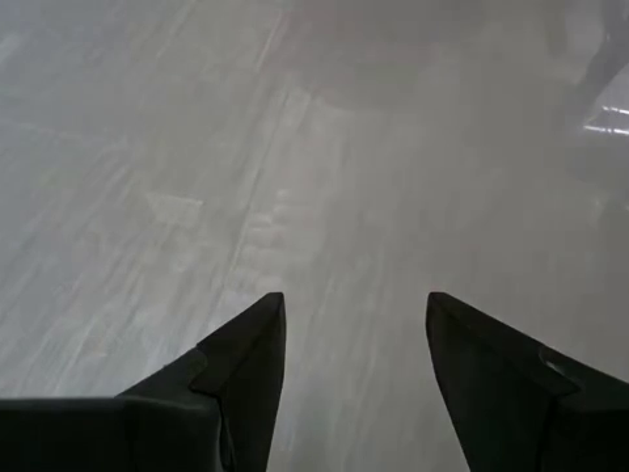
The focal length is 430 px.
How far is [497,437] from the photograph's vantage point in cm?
7.2

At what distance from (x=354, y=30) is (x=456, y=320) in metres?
0.270

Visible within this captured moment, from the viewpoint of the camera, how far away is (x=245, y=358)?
7.1 cm

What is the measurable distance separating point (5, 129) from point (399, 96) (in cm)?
22.7

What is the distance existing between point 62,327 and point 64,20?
219mm

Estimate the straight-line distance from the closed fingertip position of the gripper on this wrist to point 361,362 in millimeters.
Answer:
87

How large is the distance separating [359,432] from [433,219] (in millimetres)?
111

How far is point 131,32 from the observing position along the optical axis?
0.278m

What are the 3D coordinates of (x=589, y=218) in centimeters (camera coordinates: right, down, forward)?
(14.8, -1.0, 22.6)

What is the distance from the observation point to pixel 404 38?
298 millimetres

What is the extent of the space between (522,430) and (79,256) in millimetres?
197

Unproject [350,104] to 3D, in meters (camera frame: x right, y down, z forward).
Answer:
(0.023, -0.083, 0.268)

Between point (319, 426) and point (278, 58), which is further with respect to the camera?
point (278, 58)

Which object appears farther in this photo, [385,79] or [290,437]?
[385,79]

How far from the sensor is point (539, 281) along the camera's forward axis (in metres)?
0.201

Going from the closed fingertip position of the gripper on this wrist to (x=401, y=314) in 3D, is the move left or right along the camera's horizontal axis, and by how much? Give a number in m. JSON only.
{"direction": "right", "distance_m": 0.030}

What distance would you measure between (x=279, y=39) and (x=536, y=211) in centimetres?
19.5

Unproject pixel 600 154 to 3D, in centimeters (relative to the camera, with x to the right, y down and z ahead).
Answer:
(17.2, -4.9, 25.3)

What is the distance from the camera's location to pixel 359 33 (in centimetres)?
30.1

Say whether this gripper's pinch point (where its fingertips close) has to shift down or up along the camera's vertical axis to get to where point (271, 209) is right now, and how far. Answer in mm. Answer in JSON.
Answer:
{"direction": "up", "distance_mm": 34}

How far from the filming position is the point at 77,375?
170 millimetres

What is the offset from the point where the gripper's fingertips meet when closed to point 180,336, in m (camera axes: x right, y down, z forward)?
(-0.069, 0.024, 0.075)

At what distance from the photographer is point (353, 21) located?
1.007 ft

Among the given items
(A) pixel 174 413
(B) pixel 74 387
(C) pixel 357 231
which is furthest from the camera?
(C) pixel 357 231

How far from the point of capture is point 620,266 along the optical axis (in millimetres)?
211

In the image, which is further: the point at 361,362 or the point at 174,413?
the point at 361,362

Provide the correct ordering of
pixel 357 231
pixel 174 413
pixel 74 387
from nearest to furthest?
pixel 174 413 → pixel 74 387 → pixel 357 231
